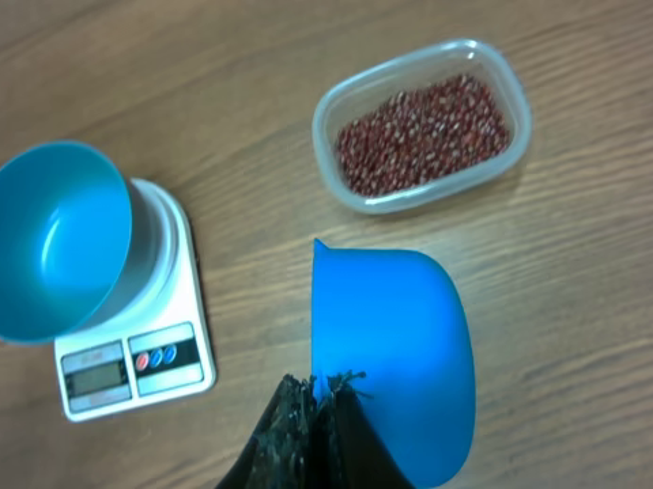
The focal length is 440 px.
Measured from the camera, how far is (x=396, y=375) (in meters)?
0.10

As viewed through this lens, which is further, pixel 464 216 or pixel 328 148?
pixel 464 216

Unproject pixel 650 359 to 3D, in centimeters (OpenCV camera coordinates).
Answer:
(24.5, 8.7, 33.0)

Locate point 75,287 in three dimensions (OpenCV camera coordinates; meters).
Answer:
(-0.237, 0.040, 0.416)

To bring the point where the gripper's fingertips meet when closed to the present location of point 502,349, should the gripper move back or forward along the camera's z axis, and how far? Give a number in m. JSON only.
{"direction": "forward", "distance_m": 0.261}

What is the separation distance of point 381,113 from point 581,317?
0.23m

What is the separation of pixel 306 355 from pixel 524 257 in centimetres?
20.4

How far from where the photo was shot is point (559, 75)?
39.4cm

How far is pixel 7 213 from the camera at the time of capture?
397 millimetres

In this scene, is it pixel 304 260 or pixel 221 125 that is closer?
pixel 304 260

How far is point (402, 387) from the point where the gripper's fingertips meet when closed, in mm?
19

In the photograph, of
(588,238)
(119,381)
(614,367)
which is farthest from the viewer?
(119,381)

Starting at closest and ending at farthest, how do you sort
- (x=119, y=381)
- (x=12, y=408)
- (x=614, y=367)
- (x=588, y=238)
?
1. (x=614, y=367)
2. (x=588, y=238)
3. (x=119, y=381)
4. (x=12, y=408)

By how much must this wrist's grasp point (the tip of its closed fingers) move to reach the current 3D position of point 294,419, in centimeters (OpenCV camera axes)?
(-0.5, -0.6, -2.3)

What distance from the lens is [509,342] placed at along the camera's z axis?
13.98 inches

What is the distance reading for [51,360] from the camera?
1.466 feet

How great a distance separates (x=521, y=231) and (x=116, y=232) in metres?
0.37

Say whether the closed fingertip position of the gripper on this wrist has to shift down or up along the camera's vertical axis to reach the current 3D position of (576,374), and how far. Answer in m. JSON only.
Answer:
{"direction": "down", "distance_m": 0.066}

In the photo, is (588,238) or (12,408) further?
(12,408)

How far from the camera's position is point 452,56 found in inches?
13.81

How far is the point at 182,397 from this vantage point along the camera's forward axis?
0.41 m

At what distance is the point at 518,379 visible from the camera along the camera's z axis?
348 millimetres

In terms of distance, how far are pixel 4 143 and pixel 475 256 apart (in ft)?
1.81

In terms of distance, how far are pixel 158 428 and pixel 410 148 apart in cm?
33.7

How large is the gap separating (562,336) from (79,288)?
42.6cm

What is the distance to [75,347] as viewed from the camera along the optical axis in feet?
1.38

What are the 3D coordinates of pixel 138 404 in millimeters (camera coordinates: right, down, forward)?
(-172, 146, 401)
